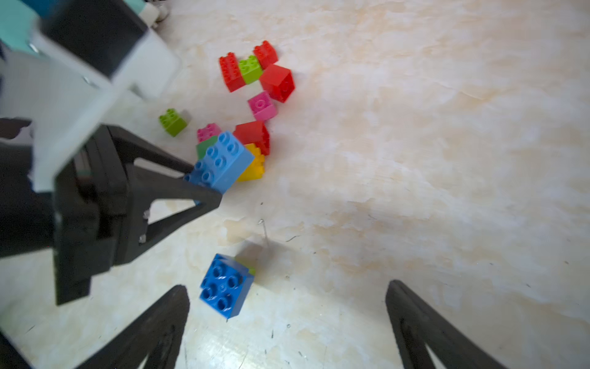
to get to the held brick at 224,161, which way does the gripper go and how far on each axis
Measure in centimeters. A rough figure will do. 6 cm left, 2 cm up, 11 cm forward.
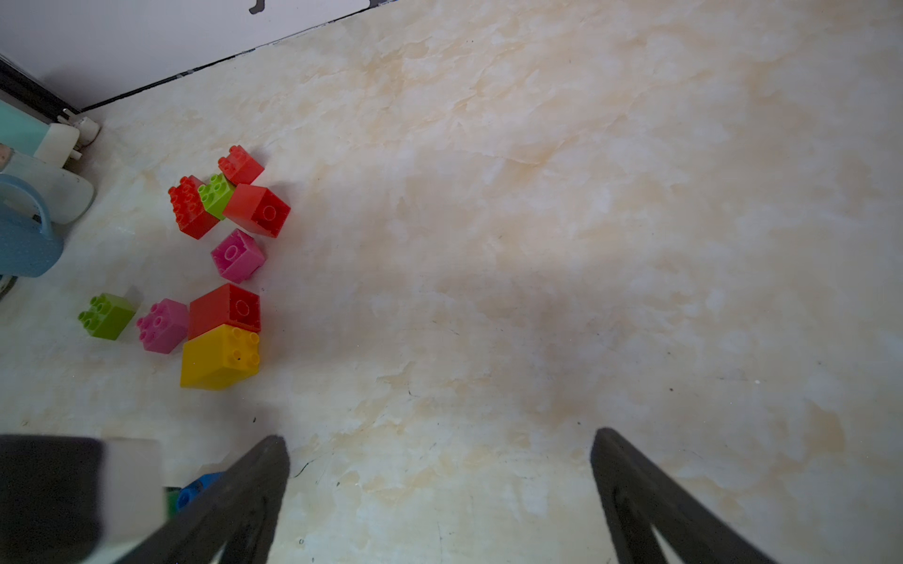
to get to the lime brick at 216,196, which way does the gripper go and how far on each axis
Measure in centimeters. A rough figure will do. 23 cm left, 1 cm up, 26 cm forward.
